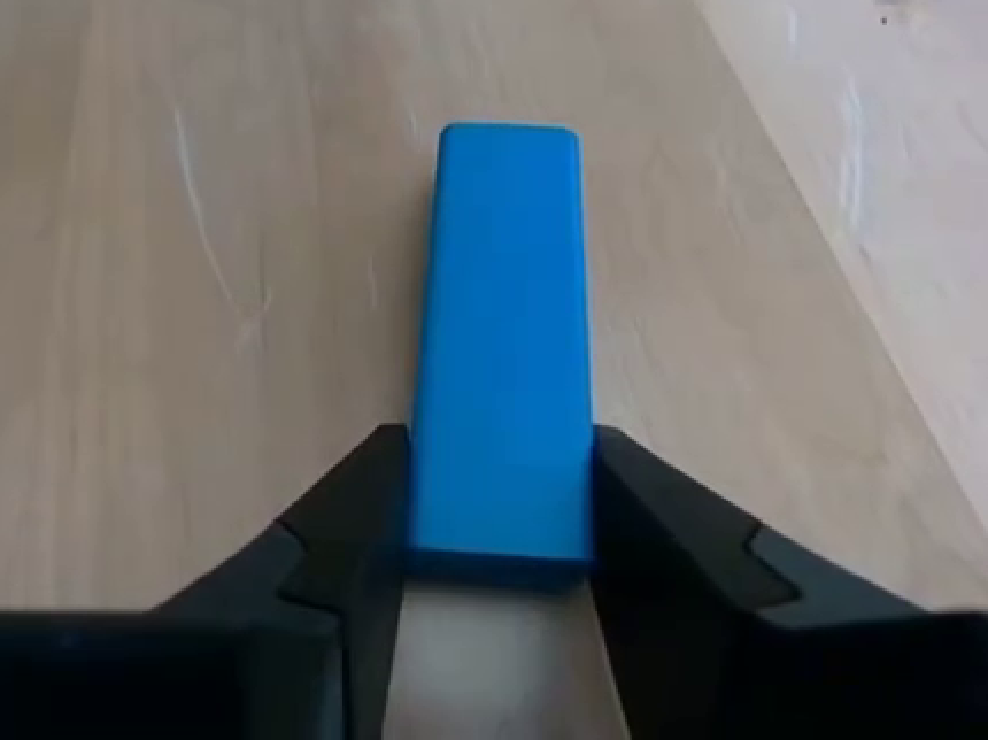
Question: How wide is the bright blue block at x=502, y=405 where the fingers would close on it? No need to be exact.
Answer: 2 centimetres

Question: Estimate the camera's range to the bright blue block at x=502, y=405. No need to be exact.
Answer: 10 centimetres

